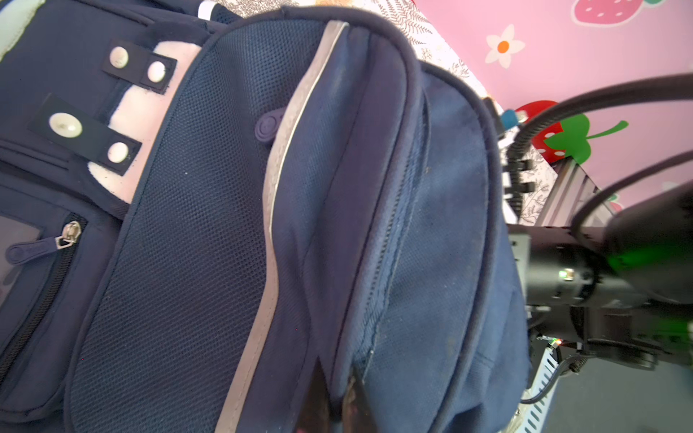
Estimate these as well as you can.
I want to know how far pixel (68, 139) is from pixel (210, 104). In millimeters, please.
94mm.

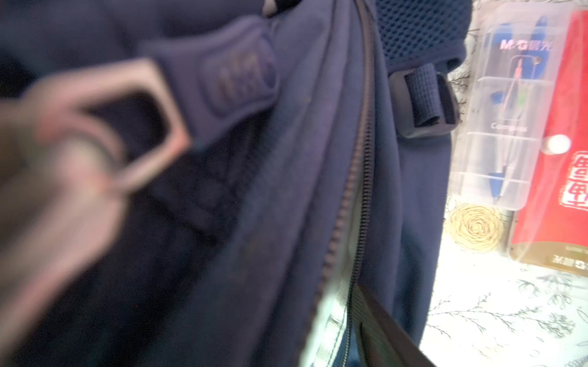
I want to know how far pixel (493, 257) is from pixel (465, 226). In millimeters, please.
29mm.

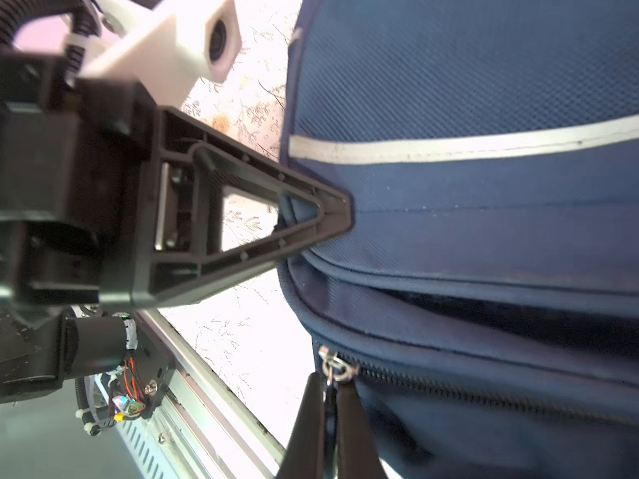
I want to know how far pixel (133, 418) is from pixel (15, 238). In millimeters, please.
328mm.

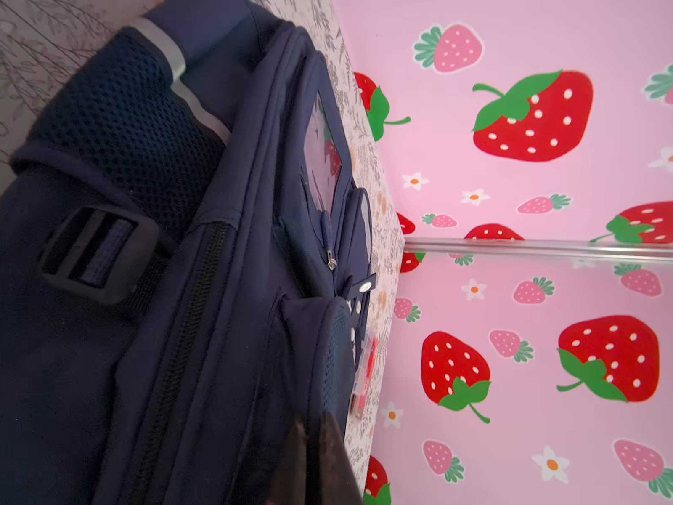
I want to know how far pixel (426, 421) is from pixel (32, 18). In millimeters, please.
877mm.

